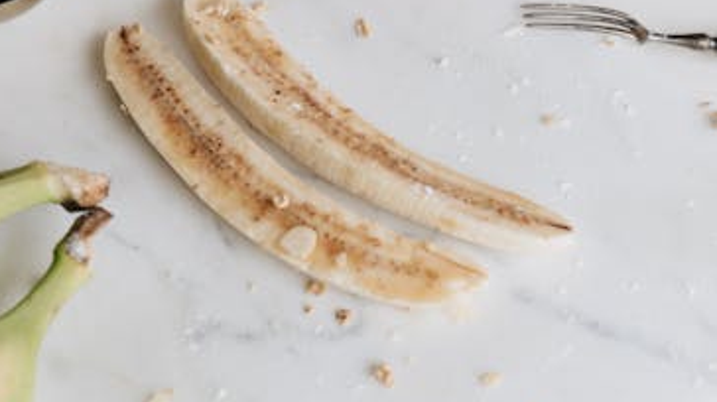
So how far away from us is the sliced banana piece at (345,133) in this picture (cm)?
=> Around 94.8 centimetres.
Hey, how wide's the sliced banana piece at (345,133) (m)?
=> It measures about 0.024 metres.
